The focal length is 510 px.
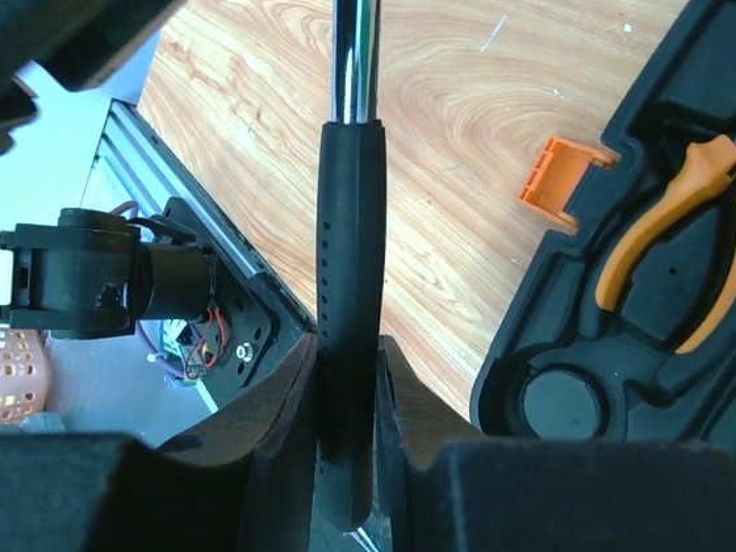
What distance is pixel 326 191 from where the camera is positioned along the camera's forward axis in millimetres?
108

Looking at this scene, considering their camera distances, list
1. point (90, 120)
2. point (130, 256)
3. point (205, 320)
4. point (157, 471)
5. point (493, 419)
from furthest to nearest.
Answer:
1. point (90, 120)
2. point (205, 320)
3. point (130, 256)
4. point (493, 419)
5. point (157, 471)

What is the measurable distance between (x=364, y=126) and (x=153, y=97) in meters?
0.522

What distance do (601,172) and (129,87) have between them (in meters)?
0.571

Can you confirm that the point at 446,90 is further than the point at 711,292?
Yes

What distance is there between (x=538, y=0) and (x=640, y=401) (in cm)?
20.4

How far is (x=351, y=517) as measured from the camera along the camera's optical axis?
0.131 metres

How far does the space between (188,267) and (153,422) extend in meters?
0.198

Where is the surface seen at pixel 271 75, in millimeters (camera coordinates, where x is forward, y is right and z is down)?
(410, -77, -160)

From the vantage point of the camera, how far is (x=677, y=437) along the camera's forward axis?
0.196 metres

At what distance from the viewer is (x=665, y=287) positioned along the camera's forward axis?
20.0 cm

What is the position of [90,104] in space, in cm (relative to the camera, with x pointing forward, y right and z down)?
(60.2, -32.8, -20.2)

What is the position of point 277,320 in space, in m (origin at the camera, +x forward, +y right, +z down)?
(0.388, -0.068, 0.033)

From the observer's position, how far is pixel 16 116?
99 millimetres

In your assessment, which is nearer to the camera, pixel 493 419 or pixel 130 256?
pixel 493 419

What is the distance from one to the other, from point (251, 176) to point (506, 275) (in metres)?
0.241

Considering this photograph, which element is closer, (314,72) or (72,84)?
(72,84)

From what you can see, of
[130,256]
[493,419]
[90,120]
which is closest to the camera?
[493,419]

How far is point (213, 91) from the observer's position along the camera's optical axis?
466 millimetres

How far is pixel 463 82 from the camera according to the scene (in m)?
0.292

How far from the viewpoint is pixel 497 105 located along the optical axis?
0.277 m

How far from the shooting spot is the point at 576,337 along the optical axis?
0.745 ft

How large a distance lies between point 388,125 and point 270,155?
120mm
